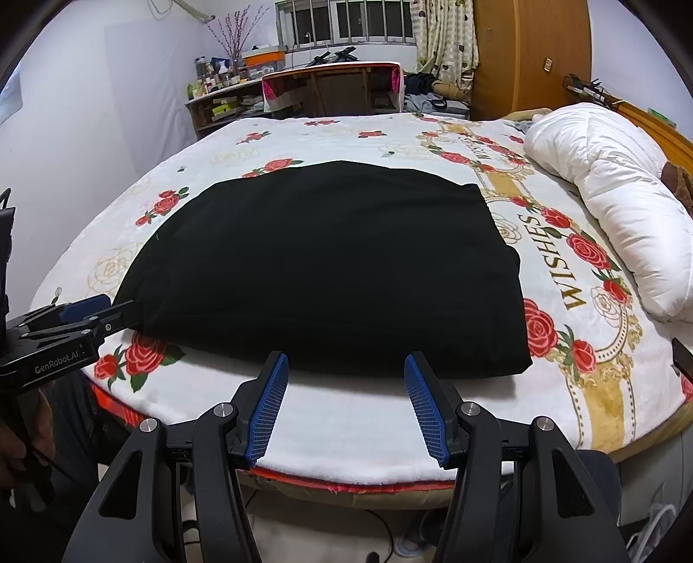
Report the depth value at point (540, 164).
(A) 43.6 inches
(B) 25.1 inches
(B)
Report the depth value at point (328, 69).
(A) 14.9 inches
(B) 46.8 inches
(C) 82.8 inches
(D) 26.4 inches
(B)
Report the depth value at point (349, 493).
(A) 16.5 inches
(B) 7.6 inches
(B)
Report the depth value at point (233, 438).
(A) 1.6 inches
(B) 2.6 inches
(B)
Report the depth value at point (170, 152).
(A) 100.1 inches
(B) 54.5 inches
(B)
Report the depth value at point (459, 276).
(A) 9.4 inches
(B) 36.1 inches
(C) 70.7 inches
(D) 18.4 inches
(A)
